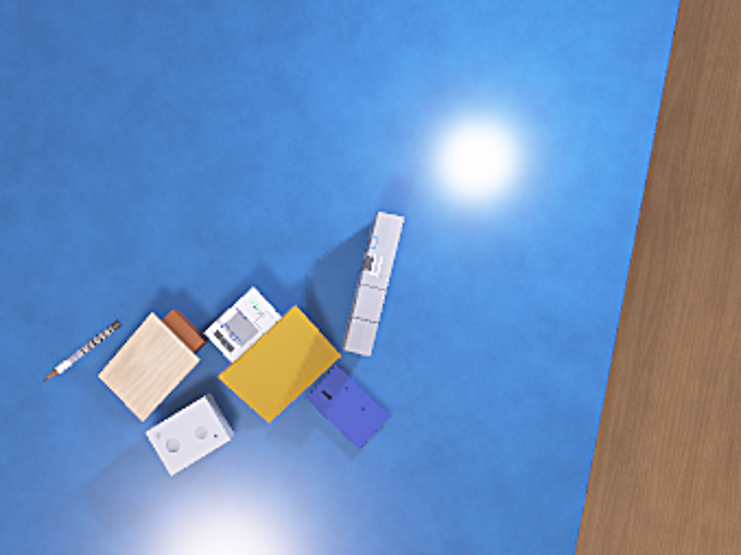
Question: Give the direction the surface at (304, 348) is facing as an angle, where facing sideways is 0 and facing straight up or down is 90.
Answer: approximately 47°

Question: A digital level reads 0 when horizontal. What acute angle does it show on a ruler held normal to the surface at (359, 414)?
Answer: approximately 90°

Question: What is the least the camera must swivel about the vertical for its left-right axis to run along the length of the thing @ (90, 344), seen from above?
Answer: approximately 38°

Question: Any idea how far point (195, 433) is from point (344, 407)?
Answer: approximately 20 centimeters

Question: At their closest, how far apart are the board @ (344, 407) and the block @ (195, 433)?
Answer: approximately 11 centimeters

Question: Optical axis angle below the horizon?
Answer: approximately 85°

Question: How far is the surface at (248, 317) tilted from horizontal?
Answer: approximately 0°

